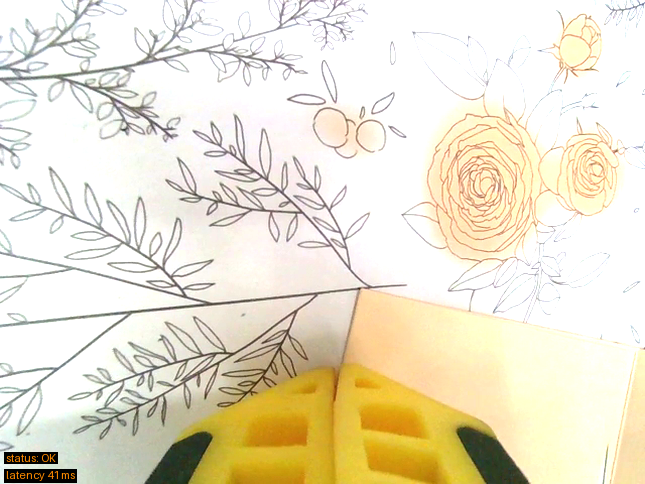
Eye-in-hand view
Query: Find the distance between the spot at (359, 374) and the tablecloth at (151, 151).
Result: 6.4 centimeters
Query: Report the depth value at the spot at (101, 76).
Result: 7.6 centimeters
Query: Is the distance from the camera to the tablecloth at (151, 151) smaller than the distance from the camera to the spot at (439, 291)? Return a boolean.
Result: True
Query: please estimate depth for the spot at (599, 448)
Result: 12.7 centimeters
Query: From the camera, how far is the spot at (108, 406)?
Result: 7.9 centimeters
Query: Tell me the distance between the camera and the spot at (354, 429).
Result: 6.5 centimeters
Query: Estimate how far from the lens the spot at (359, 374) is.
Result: 8.5 centimeters
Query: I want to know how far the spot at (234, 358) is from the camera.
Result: 8.7 centimeters
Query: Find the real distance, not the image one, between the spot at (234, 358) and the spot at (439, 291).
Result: 5.5 centimeters
